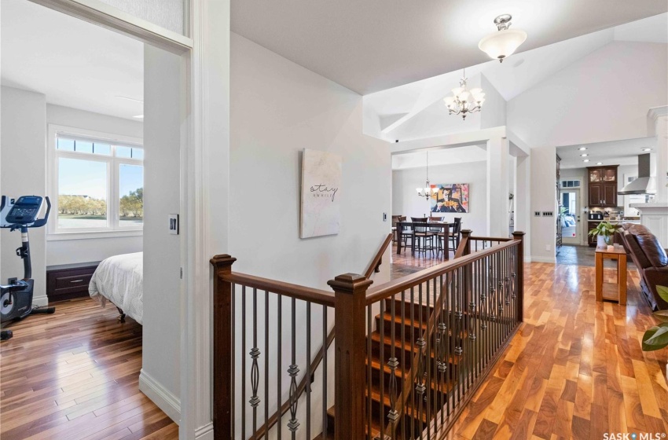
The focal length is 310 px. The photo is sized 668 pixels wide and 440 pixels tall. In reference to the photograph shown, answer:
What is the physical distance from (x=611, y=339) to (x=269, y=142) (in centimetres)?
370

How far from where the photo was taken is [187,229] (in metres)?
1.72

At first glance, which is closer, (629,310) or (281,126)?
(281,126)

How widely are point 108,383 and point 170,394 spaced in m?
0.77

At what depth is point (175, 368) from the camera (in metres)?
2.04

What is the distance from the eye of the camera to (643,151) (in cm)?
796

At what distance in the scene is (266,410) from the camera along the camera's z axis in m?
1.60

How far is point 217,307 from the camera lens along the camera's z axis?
1.76 metres

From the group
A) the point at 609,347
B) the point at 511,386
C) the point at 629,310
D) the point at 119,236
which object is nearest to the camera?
the point at 511,386

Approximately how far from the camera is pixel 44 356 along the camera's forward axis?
2.86 meters

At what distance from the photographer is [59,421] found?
2.02 meters

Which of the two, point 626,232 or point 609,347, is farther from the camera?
point 626,232

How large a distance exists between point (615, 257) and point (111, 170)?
7.80 m

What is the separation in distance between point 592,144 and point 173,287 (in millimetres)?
8709

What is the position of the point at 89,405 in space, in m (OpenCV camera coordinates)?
(-1.71, 1.30, 2.18)

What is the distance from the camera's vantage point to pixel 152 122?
227 centimetres

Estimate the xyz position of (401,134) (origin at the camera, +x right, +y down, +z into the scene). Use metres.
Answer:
(1.90, -2.39, 8.74)

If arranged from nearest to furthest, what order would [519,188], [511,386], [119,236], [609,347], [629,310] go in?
[511,386] → [609,347] → [629,310] → [119,236] → [519,188]

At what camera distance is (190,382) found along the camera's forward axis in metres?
1.71

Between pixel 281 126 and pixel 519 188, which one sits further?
pixel 519 188

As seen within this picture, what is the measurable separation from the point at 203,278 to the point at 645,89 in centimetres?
891

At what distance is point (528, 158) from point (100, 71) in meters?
8.40

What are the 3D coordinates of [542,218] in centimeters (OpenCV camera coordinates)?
(498, -3, 746)
